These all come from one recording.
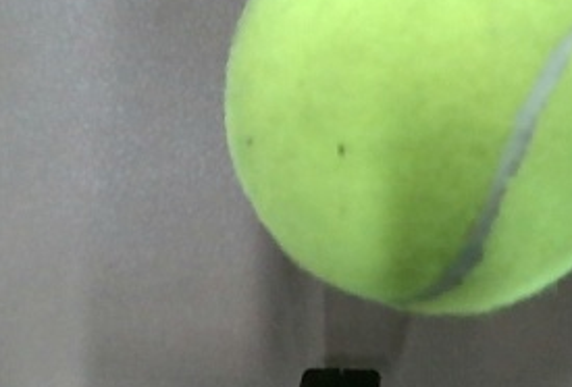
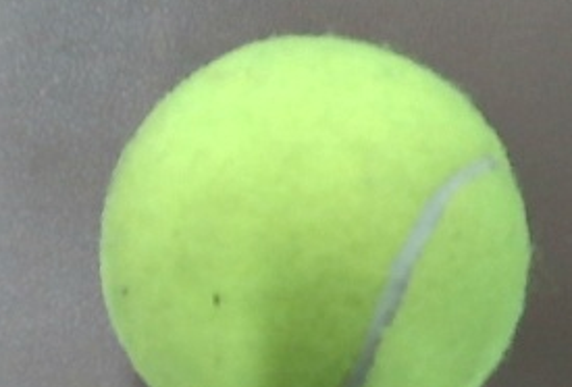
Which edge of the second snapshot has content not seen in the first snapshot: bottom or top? Top.
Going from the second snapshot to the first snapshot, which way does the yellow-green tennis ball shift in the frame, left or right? Right.
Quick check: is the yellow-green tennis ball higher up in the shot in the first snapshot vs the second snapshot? Yes.
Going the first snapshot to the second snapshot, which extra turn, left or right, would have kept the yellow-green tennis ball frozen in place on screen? Left.
